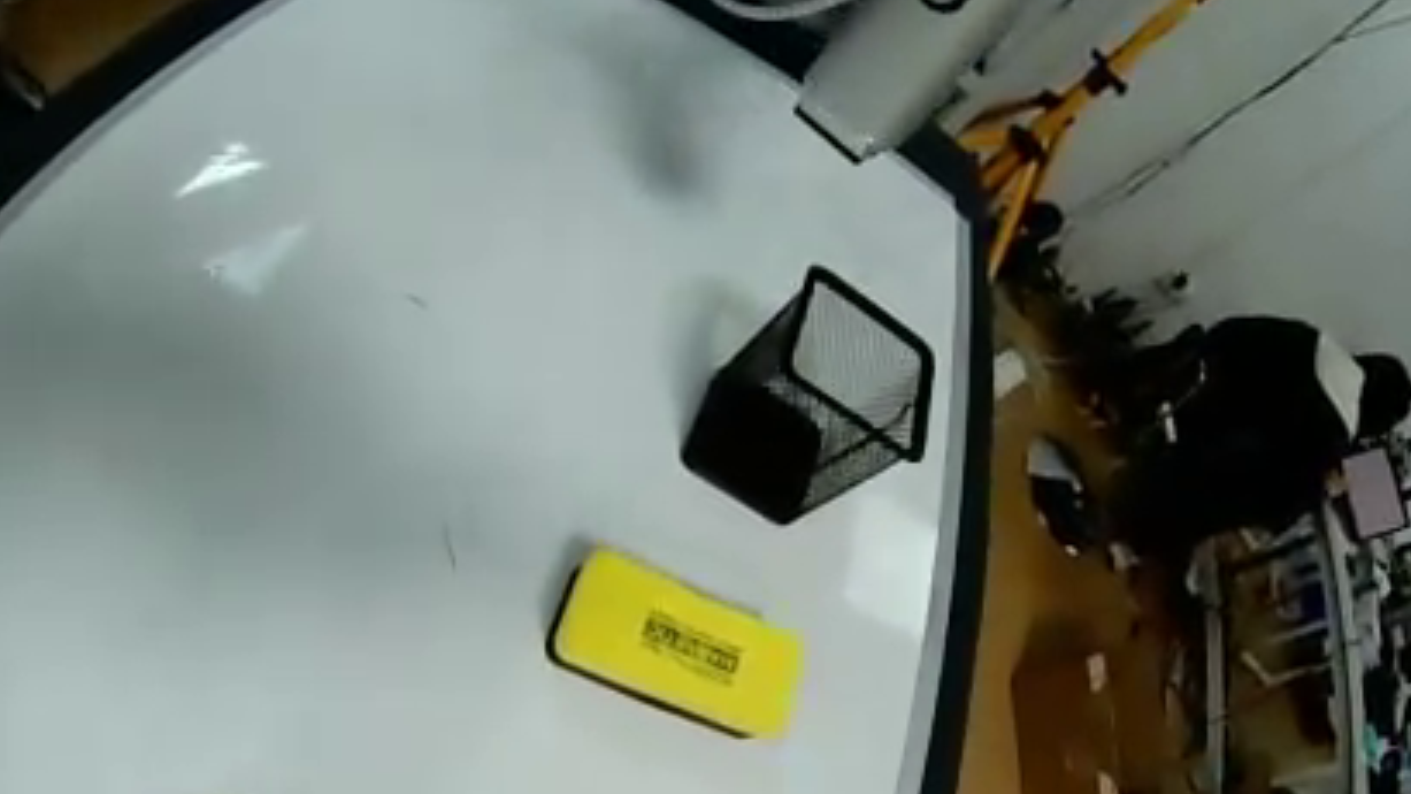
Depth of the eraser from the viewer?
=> around 0.303 meters
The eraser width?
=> around 0.052 meters
